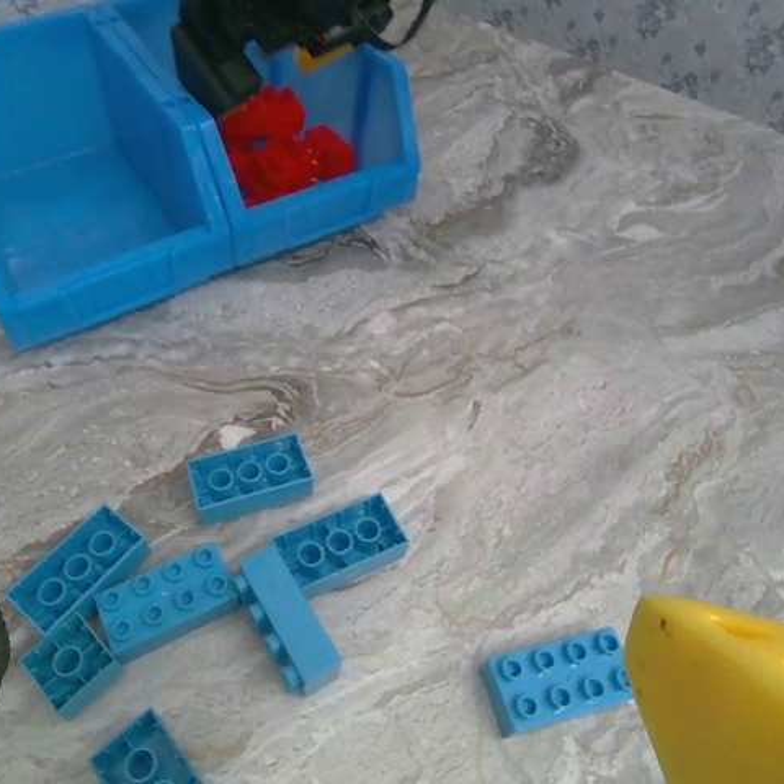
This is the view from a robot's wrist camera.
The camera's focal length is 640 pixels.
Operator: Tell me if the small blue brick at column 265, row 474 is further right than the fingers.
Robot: no
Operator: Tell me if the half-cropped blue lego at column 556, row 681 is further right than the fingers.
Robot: yes
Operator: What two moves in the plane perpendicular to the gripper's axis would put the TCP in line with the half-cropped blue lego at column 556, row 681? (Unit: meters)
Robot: right by 0.112 meters; down by 0.169 meters
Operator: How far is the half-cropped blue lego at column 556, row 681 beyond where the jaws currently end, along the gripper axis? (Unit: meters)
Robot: 0.135 meters
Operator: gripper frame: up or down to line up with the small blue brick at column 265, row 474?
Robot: down
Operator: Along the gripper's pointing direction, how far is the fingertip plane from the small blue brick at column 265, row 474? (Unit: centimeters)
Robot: 23.2 centimeters
